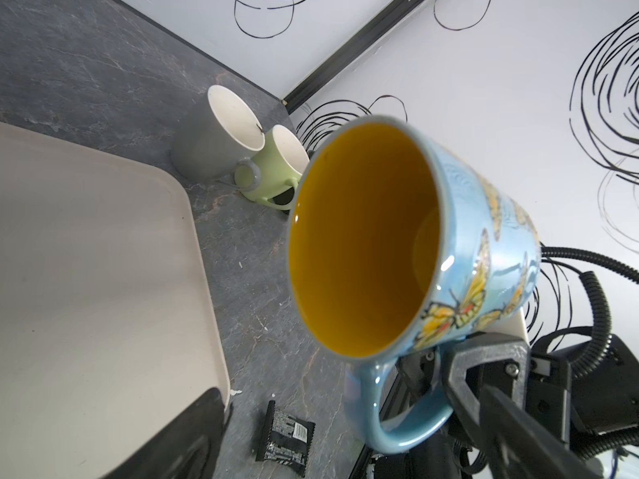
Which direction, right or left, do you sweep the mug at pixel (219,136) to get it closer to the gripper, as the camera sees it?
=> right
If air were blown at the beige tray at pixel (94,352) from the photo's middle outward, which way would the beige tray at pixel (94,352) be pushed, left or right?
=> left
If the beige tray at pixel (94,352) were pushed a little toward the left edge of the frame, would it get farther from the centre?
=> yes
